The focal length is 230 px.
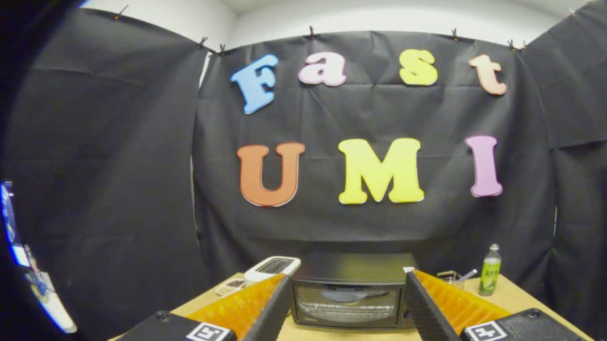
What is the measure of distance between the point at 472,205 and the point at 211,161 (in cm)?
116.5

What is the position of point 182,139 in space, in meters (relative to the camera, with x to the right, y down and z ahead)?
(-0.573, -0.171, 0.978)

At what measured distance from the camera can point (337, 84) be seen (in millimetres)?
1028

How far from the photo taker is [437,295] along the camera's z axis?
0.090m

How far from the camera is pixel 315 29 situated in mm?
1156

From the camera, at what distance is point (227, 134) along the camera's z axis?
108.6 centimetres

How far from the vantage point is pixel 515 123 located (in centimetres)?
74.5

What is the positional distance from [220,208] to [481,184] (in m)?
1.132

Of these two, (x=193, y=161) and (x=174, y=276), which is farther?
(x=193, y=161)

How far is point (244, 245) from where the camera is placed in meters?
0.944

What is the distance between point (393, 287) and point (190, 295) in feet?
2.949

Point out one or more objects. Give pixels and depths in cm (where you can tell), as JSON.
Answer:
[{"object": "green bottle", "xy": [491, 270], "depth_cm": 46.8}, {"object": "black toaster oven", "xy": [352, 290], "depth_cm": 44.8}, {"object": "utensil", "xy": [456, 276]}]

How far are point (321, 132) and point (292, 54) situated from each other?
1.892ft

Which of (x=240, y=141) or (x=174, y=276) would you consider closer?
(x=174, y=276)

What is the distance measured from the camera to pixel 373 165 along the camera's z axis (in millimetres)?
918

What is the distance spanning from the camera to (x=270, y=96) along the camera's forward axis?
1091 mm

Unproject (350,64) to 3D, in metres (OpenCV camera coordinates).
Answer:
(0.204, -0.613, 1.034)
